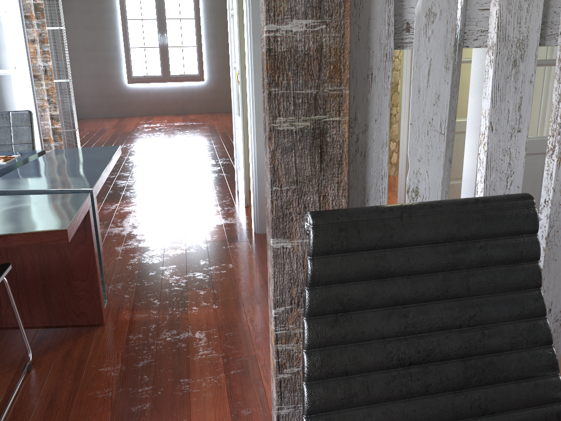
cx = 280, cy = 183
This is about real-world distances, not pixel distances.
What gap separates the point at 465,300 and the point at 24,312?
7.24ft

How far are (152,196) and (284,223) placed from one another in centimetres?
363

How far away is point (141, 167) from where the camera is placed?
5.67m

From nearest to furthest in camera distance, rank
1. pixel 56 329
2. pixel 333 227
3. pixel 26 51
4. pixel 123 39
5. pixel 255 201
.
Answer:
1. pixel 333 227
2. pixel 56 329
3. pixel 255 201
4. pixel 26 51
5. pixel 123 39

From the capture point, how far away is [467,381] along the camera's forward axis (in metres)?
0.84

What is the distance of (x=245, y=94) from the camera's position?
4415 mm

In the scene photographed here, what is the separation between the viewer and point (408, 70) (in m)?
3.56

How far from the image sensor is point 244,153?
401cm

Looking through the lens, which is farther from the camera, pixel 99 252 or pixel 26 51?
pixel 26 51

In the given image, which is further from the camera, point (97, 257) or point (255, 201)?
point (255, 201)

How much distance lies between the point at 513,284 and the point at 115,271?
2.57 metres

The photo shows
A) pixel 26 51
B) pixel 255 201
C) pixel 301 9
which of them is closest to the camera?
pixel 301 9

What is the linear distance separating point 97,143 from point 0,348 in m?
5.40

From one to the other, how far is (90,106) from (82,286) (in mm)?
8642

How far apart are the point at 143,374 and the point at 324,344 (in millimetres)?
1465

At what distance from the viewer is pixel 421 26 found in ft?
3.53

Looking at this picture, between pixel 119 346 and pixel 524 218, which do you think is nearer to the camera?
pixel 524 218

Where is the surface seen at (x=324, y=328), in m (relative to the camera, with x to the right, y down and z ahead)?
(0.07, 0.24, 0.80)

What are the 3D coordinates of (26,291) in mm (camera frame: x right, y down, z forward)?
(-1216, 519, 2322)

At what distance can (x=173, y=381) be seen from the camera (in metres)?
1.96

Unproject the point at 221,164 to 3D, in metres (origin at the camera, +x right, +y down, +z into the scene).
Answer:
(-0.69, -0.22, 5.72)

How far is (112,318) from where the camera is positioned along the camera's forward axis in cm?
244

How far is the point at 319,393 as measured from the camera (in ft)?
2.60
